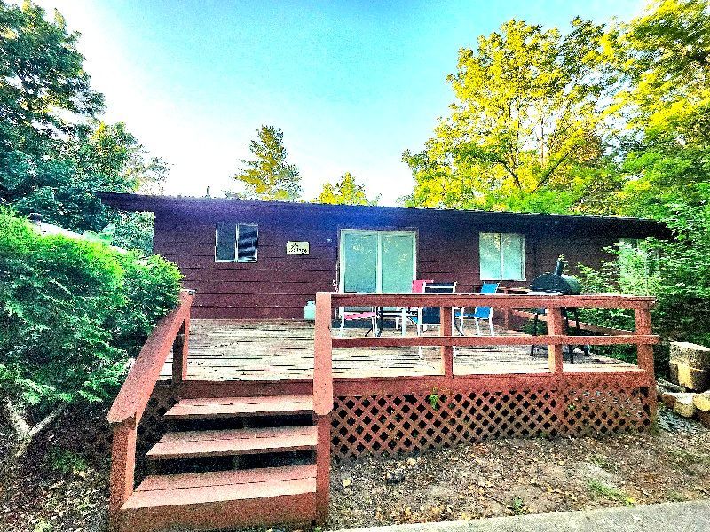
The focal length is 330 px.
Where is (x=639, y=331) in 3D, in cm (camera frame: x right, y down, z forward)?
(310, 71, 357)

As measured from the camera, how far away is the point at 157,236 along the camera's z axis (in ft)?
22.6

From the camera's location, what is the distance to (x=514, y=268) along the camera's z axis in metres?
8.55

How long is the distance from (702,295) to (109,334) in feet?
24.0

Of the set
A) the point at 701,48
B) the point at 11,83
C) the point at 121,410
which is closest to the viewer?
the point at 121,410

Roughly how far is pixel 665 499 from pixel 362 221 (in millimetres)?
6217

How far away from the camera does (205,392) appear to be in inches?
119

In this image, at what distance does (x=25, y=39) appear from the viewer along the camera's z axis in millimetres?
13391

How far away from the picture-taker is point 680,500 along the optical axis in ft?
8.21

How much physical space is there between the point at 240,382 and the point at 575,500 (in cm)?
287

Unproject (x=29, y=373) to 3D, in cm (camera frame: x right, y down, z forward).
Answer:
(-227, 75, 229)

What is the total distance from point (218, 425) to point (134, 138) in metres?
18.9

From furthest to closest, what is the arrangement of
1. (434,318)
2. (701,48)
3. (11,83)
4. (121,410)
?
(11,83) > (701,48) > (434,318) > (121,410)

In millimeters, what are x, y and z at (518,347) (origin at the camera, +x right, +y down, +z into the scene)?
(2539, 1259, 5090)

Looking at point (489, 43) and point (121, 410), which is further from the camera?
point (489, 43)

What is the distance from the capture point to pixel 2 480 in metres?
2.36

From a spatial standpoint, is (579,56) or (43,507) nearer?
(43,507)

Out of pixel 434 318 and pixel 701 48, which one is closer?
pixel 434 318

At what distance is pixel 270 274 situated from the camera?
732 cm

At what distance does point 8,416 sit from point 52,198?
1198 centimetres

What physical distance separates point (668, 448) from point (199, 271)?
766 cm

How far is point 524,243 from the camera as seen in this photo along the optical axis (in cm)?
859

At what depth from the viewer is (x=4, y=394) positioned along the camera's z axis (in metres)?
2.23
